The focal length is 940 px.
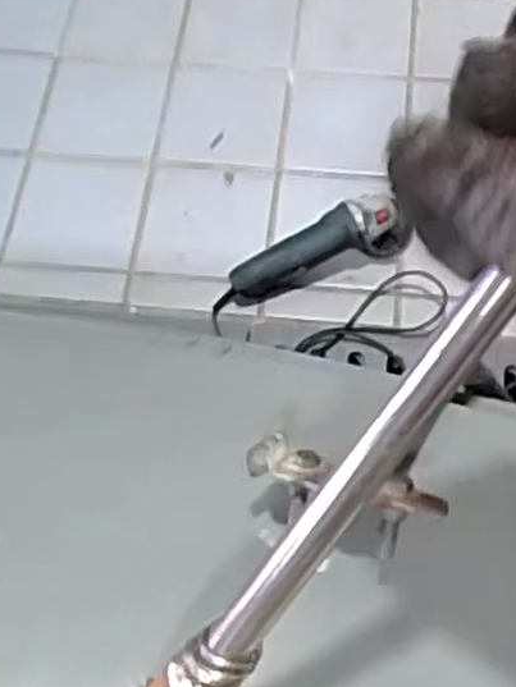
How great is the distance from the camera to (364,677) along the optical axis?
1.210 ft

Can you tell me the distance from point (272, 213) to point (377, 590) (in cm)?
114.3

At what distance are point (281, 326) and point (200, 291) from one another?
5.40 inches

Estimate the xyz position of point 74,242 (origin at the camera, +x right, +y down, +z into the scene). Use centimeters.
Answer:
(-29.9, -16.7, 154.4)

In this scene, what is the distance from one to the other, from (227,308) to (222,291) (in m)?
0.038

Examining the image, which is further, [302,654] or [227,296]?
[227,296]

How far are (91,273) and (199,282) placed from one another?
6.36 inches

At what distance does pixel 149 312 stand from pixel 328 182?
0.353 metres

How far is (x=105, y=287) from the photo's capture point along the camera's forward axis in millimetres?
1431

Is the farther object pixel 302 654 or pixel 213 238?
pixel 213 238

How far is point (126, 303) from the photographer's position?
56.70 inches

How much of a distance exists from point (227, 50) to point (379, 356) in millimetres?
609

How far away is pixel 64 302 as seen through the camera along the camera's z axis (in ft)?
4.738

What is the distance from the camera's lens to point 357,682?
36.8 cm

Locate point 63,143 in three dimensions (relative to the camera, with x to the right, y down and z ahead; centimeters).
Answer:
(-32.2, -33.1, 154.7)

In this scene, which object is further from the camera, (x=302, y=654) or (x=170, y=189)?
(x=170, y=189)

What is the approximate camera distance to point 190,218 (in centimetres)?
150.7

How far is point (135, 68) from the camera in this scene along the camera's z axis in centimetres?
160.3

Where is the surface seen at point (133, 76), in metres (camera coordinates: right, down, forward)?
(-0.215, -0.462, 1.597)

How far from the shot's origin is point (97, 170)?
155.9cm

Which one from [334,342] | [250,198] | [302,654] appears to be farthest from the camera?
[250,198]

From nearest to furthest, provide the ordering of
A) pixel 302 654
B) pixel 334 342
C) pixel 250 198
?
pixel 302 654
pixel 334 342
pixel 250 198

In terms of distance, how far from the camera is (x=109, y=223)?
1557 millimetres
